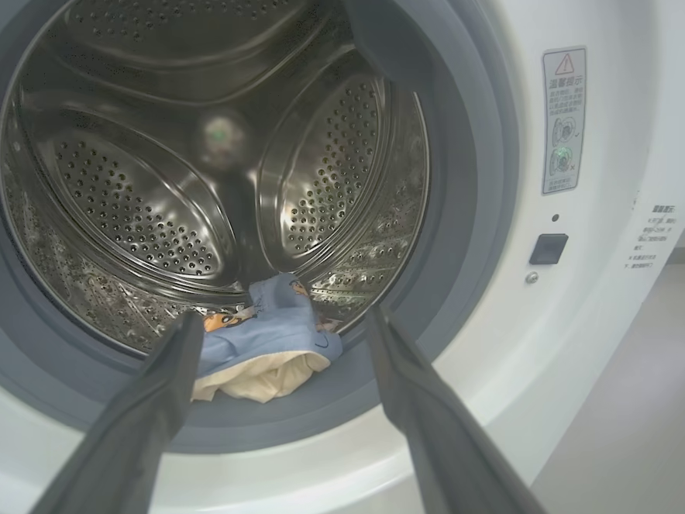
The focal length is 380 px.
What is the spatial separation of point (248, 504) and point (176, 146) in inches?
16.58

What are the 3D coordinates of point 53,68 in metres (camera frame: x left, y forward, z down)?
(0.328, 0.399, -0.216)

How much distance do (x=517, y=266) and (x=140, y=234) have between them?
471 millimetres

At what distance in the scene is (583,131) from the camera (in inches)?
9.32

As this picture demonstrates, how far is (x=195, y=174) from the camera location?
50.6cm

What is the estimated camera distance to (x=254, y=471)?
0.299 metres

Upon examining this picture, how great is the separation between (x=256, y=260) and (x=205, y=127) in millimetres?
210

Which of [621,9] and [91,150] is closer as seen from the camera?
[621,9]

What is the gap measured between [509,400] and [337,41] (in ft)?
1.397

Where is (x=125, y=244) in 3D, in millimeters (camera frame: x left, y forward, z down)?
(305, 503, -18)

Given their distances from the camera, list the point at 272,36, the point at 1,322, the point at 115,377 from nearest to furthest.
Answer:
1. the point at 1,322
2. the point at 115,377
3. the point at 272,36

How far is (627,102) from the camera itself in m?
0.226

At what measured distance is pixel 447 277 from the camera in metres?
0.268

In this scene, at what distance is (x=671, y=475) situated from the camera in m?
0.677

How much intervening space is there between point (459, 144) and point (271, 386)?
0.715 feet

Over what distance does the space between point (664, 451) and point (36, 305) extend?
3.238 feet

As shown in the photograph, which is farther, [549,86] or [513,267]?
[513,267]

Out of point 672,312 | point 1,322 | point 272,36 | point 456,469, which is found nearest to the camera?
point 456,469

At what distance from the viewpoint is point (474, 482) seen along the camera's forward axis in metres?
0.058

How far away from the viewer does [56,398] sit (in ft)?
0.712

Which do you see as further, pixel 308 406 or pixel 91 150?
pixel 91 150

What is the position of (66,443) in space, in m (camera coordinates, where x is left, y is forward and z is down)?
(0.190, 0.232, 0.129)

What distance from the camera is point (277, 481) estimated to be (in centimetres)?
31.1
